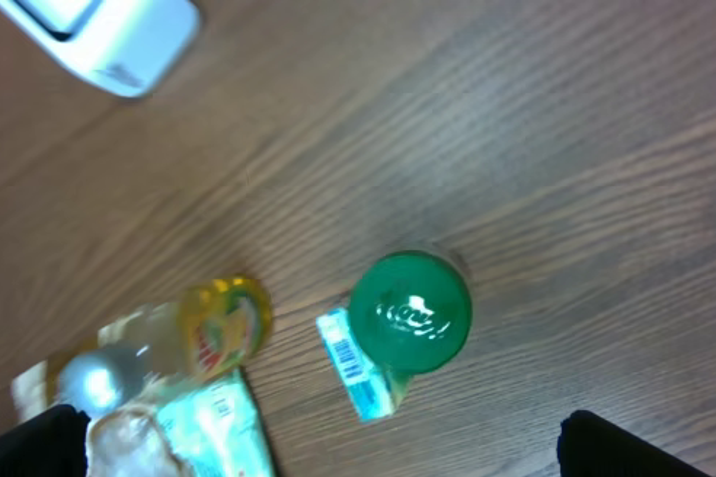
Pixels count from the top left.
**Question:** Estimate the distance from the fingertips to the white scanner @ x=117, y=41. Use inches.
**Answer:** 13.0

